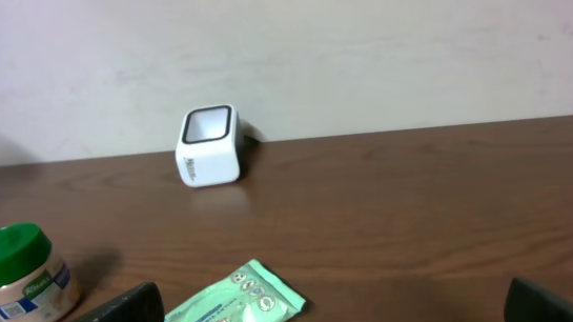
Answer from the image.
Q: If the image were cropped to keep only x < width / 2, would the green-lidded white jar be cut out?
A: No.
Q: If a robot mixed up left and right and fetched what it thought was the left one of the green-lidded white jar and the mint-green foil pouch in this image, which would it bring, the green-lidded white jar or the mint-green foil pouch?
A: The mint-green foil pouch.
